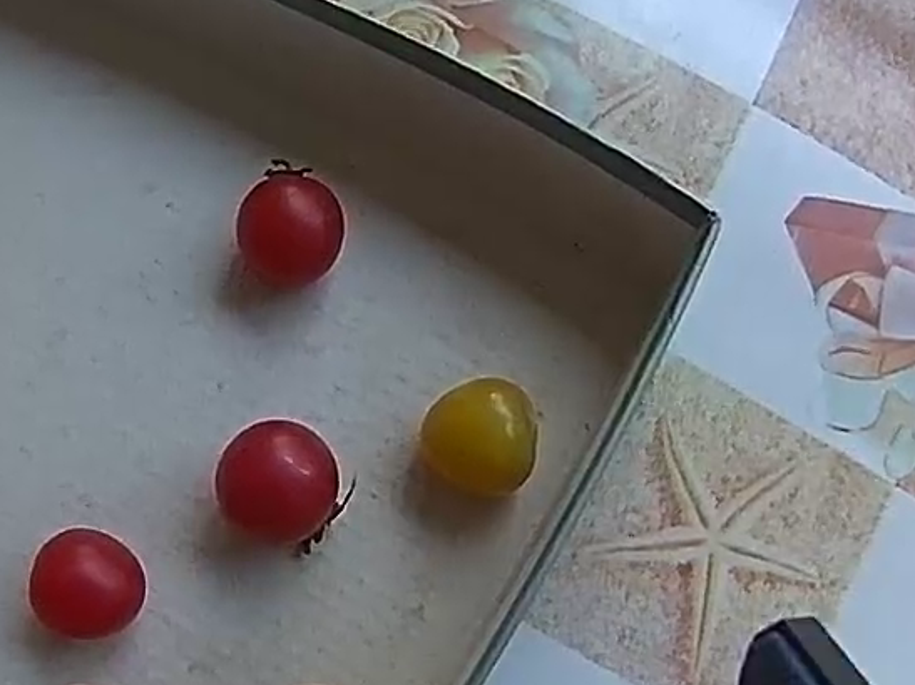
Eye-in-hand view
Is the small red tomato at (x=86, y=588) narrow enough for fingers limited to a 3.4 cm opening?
yep
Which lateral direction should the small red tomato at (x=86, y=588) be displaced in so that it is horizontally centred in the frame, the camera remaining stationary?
right
